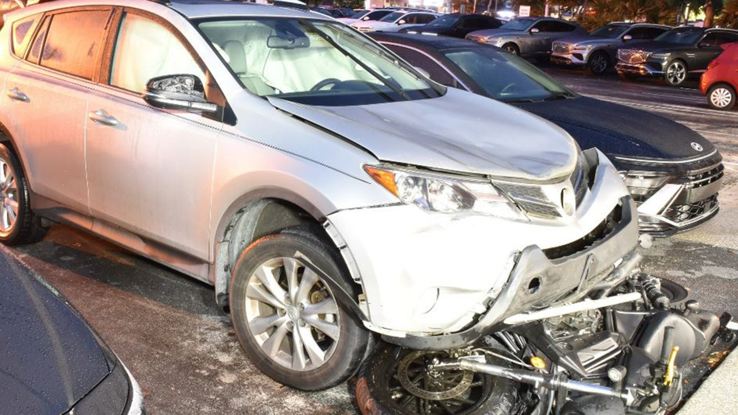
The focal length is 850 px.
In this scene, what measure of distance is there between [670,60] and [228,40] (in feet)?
60.4

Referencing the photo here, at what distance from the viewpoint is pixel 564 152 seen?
13.7ft

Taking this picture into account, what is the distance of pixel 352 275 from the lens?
355 cm

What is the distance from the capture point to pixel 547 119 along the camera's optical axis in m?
6.70

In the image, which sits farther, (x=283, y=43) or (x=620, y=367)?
(x=283, y=43)

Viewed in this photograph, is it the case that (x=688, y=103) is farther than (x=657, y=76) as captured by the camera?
No

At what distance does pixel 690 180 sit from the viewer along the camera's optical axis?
243 inches

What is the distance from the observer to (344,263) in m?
3.66

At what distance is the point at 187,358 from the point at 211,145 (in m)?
1.12

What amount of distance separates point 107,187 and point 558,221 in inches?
101

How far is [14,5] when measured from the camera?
16.5 m

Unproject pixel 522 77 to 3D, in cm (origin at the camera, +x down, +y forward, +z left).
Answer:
(-117, 763, -139)

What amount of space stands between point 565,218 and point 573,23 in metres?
26.1

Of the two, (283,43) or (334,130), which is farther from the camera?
(283,43)

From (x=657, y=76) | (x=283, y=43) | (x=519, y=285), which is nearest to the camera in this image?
(x=519, y=285)

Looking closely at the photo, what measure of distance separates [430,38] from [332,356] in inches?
190

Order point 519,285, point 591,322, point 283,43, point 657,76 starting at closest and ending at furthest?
point 519,285 → point 591,322 → point 283,43 → point 657,76

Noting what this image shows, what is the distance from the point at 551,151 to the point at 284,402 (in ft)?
5.78

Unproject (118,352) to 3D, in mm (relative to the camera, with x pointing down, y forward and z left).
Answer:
(759, 4414, 1307)

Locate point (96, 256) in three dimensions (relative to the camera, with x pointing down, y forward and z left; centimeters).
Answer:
(34, 586, 189)

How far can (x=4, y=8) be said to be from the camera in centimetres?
1845

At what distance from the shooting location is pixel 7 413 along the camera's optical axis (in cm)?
218

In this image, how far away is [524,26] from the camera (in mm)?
27359
